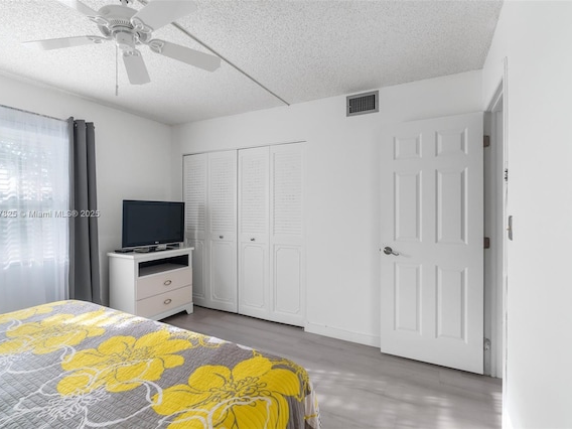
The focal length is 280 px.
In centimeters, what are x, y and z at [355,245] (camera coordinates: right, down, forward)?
(72, 31, 290)

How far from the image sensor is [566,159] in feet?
2.59

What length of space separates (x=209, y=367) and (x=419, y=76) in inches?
108

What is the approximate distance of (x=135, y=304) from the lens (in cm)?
312

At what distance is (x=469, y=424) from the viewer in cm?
175

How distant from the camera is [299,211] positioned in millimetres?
3274

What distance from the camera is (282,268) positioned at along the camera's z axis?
3395 millimetres

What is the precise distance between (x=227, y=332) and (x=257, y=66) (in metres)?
2.68

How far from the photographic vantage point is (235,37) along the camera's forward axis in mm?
1979

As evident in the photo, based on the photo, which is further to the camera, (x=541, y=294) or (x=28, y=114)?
(x=28, y=114)

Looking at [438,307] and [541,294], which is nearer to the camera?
[541,294]

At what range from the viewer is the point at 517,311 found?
4.38ft

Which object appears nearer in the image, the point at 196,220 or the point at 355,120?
the point at 355,120

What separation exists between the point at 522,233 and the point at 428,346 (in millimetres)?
1595

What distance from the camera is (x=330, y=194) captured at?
3.03m

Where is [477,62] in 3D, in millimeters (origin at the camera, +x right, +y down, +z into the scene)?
(1551, -1225, 2261)

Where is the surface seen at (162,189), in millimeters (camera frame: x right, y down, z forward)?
(-1742, -351, 4077)

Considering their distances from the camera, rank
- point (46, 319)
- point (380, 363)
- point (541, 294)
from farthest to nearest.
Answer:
1. point (380, 363)
2. point (46, 319)
3. point (541, 294)

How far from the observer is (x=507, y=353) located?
1.55 metres

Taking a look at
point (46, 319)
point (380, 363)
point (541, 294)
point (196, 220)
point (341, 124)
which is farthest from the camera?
point (196, 220)

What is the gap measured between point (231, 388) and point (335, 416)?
115cm

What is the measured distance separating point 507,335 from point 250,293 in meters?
2.67

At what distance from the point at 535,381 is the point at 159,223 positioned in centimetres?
358
